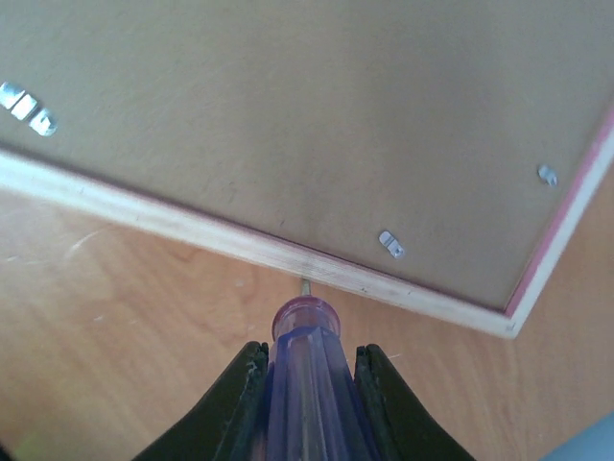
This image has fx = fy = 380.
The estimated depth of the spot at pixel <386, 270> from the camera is 25 cm.
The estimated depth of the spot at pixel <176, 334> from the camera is 22 cm.
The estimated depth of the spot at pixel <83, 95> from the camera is 17 cm.
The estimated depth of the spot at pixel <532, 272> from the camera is 29 cm.
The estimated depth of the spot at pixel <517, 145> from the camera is 25 cm.
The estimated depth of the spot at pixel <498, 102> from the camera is 24 cm.
